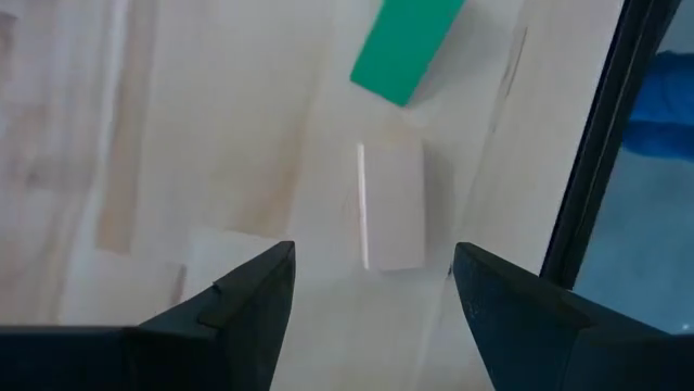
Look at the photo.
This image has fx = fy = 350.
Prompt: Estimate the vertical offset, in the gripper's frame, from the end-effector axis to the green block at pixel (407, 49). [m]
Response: Up: 0.065 metres

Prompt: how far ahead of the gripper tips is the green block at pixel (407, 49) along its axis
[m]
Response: 0.081 metres

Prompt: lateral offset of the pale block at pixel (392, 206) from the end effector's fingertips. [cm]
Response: Right: 1.3 centimetres

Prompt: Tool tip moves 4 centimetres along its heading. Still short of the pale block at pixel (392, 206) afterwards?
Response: Yes

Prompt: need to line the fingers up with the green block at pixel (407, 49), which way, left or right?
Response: Right

